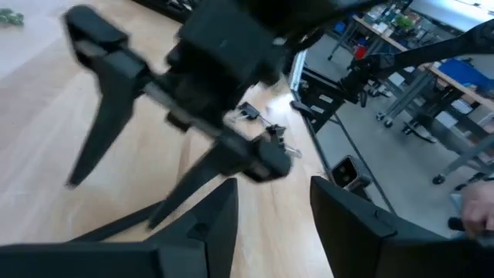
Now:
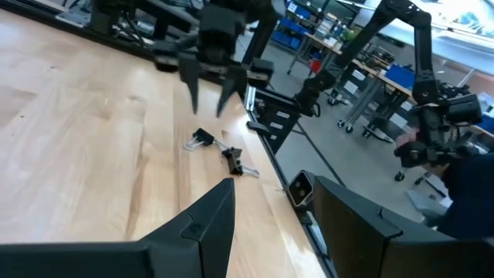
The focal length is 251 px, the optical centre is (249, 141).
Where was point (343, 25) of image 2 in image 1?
[396, 9]
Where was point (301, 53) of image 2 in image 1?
[345, 38]
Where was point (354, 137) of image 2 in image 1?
[393, 133]
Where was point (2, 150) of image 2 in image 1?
[69, 101]
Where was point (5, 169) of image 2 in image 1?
[71, 119]
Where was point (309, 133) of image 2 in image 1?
[344, 123]
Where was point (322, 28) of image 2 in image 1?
[373, 11]
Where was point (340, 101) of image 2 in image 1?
[381, 93]
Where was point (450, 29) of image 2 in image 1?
out of view
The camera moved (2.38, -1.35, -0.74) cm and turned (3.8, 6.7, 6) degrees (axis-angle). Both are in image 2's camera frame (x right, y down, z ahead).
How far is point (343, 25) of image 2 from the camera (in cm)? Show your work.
Match in image 1: (396, 9)
Lens distortion: small
Corrected for the turn = (396, 9) rotated by (-3.8, -6.7, -6) degrees = (343, 24)
Disparity in y = 24 - 25 = -1 px, too small to triangulate
Estimated depth ≈ 494.0 cm
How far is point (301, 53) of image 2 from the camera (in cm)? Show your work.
Match in image 1: (345, 38)
Lens distortion: small
Corrected for the turn = (345, 38) rotated by (-3.8, -6.7, -6) degrees = (301, 53)
Disparity in x = 301 - 301 = 0 px, too small to triangulate
Estimated depth ≈ 540.6 cm
